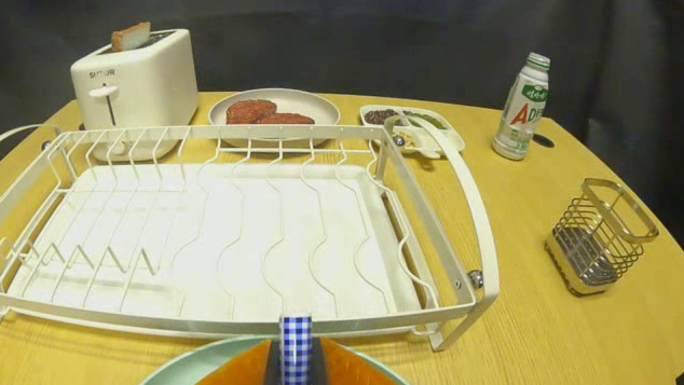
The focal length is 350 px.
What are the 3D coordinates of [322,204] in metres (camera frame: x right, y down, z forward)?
(-0.021, 0.014, 0.378)

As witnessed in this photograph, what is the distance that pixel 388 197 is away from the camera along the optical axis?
0.387 metres

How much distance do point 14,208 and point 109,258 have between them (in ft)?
0.658

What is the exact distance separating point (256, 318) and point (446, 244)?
0.158m

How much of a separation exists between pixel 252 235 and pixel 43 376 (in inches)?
9.85

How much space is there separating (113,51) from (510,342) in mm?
586

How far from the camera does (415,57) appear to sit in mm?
770

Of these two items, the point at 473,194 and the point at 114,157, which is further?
the point at 114,157

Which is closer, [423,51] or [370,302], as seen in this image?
[370,302]

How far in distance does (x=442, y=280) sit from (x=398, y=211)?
0.095m

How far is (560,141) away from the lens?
25.20 inches

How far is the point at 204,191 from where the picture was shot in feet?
1.228

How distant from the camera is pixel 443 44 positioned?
0.760m

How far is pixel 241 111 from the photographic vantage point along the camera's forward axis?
519mm

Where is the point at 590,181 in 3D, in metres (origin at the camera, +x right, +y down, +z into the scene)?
(0.276, -0.017, 0.320)

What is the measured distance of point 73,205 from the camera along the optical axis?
1.069 feet

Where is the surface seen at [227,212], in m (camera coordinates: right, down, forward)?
(-0.118, 0.024, 0.350)

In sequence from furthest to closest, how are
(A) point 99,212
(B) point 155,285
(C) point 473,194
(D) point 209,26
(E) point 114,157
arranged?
(D) point 209,26 → (E) point 114,157 → (A) point 99,212 → (B) point 155,285 → (C) point 473,194

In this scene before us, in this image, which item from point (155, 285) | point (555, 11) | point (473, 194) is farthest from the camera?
point (555, 11)

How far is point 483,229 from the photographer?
0.671 feet

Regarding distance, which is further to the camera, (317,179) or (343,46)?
(343,46)

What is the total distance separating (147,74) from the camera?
1.127ft

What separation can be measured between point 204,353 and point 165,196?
0.764 ft
